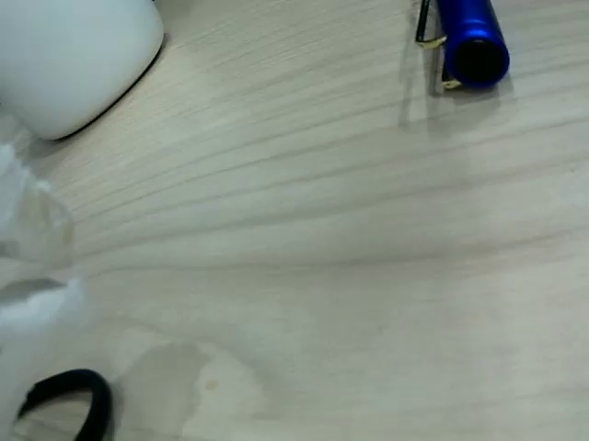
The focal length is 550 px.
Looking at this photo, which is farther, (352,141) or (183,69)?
(183,69)

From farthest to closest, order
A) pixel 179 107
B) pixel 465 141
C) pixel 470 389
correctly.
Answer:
pixel 179 107 > pixel 465 141 > pixel 470 389

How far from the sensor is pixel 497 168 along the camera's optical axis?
81 millimetres

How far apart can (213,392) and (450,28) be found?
0.077 meters

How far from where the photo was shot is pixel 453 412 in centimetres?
6.0

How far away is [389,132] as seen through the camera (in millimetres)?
98

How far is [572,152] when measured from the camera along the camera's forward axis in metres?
0.076

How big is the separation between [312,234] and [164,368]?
3.4cm

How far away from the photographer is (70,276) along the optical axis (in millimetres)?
123

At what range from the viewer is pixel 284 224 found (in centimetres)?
9.6

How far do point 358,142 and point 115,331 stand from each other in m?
0.060

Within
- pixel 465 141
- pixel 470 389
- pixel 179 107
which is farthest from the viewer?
pixel 179 107

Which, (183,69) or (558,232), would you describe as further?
(183,69)

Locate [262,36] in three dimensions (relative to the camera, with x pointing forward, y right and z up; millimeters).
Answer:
(161, -18, 62)

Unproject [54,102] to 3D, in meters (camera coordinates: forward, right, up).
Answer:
(0.169, -0.095, 0.047)

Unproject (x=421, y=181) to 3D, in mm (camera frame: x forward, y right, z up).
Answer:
(87, 16, 8)

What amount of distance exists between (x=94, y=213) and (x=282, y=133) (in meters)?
0.060

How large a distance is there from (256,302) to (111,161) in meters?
0.091

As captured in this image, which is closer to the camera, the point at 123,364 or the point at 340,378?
the point at 340,378

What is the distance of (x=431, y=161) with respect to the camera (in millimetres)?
88

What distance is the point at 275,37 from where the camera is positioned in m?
0.155

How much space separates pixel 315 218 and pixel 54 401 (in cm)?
6.6

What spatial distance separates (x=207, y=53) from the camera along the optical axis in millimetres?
173
